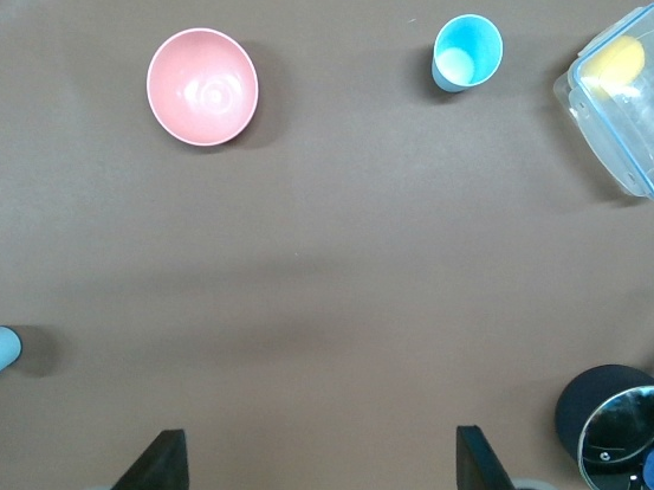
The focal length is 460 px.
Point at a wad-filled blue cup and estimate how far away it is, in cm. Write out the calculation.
Pixel: (467, 51)
Edges: (467, 14), (467, 88)
Apparent size = 88 - 14 = 74 px
Actual size ≈ 8.6 cm
Depth = focal length · actual size / apparent size = 460 · 8.6 / 74 = 53.5 cm
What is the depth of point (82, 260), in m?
0.632
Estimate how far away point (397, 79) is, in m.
0.589
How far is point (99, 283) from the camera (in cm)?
63.7
